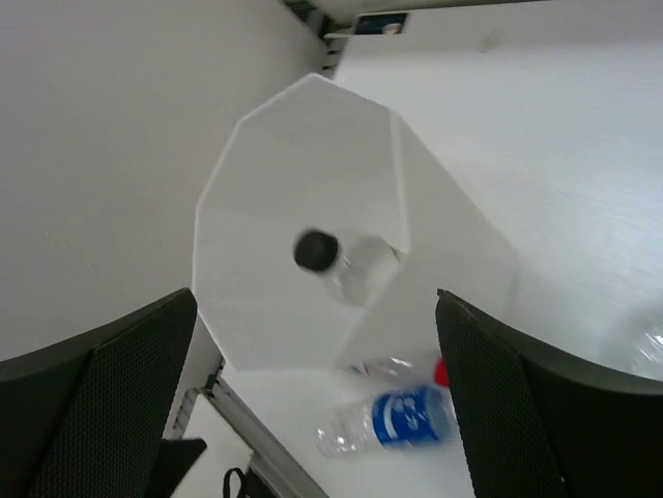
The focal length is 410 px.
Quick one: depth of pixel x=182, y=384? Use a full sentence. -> Pixel x=182, y=384 sits 810 mm from the camera.
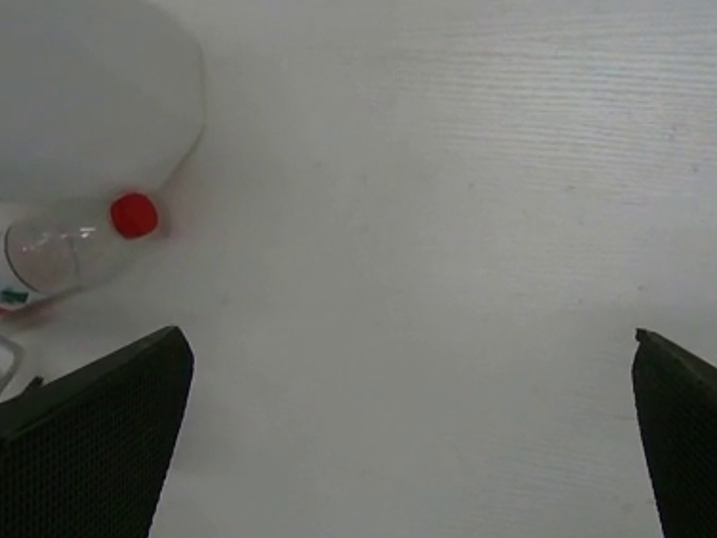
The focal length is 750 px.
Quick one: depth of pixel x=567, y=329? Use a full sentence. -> Pixel x=567, y=329 sits 469 mm from the camera.
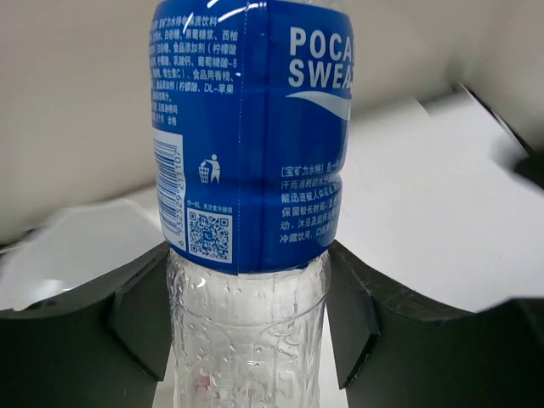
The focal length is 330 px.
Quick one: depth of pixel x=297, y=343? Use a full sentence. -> Pixel x=297, y=343 sits 104 mm from the camera.
